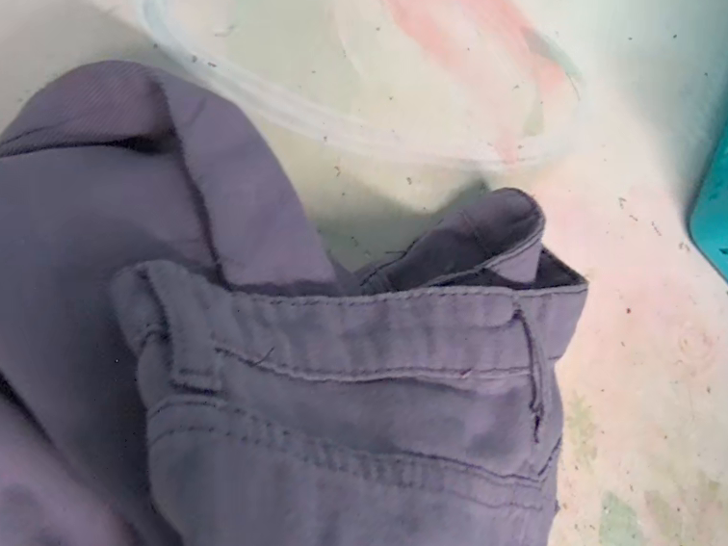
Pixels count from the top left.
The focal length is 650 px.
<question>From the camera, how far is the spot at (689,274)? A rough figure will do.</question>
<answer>About 0.45 m</answer>
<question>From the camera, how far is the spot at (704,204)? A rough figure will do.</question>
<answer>About 0.45 m</answer>
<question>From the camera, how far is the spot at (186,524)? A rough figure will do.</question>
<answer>About 0.14 m</answer>
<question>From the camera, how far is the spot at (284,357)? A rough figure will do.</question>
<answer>About 0.20 m</answer>
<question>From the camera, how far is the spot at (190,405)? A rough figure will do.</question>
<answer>About 0.15 m</answer>
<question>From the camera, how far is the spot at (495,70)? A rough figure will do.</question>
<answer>About 0.39 m</answer>
